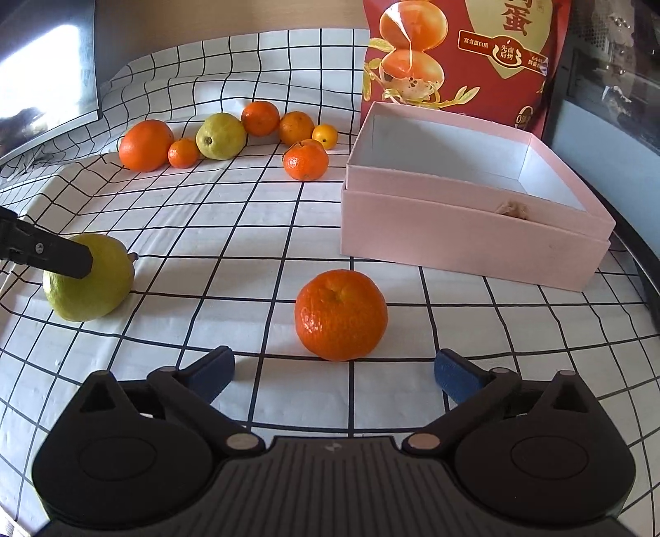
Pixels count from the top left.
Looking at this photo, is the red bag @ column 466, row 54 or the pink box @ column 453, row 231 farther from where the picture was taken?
Probably the red bag.
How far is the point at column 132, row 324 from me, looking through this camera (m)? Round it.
That's 0.17 meters.
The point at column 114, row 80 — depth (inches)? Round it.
Around 14 inches.
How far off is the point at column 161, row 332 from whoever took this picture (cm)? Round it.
17 centimeters or so.
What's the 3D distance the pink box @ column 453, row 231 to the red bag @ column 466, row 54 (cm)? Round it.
25 centimeters or so.
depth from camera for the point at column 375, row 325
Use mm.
The depth is 140 millimeters.
